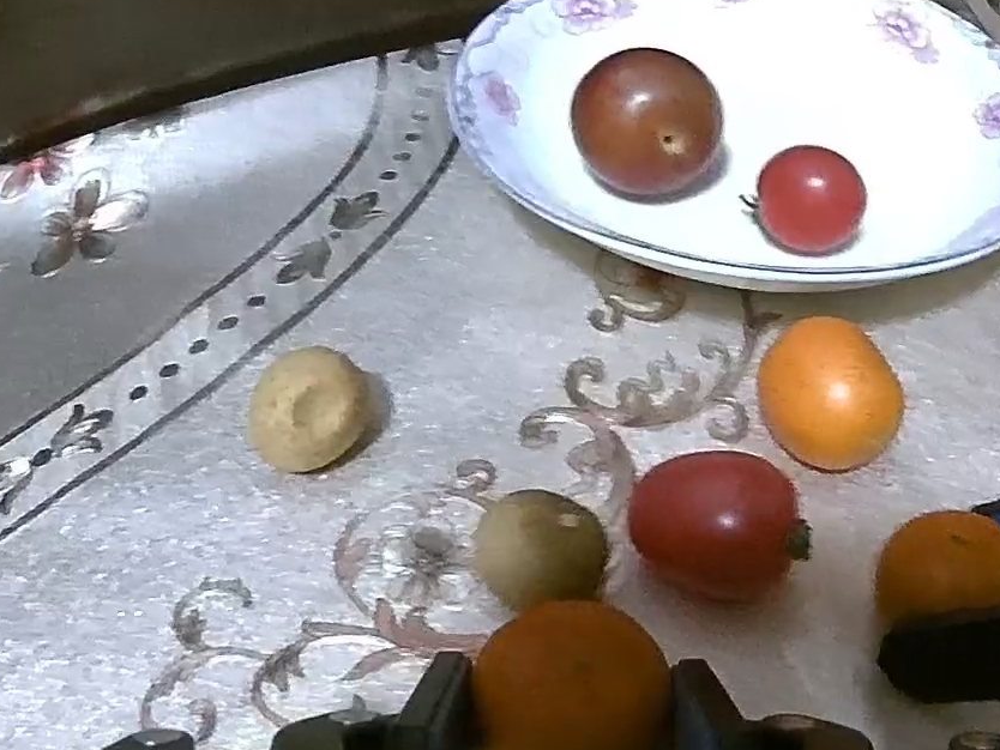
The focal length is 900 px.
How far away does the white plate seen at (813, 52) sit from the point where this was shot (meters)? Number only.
0.281
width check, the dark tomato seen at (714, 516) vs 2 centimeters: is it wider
yes
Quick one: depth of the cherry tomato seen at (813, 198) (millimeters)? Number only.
212
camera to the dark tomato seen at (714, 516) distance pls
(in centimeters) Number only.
16.5
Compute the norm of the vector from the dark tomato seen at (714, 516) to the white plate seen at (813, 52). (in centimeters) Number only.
20.3
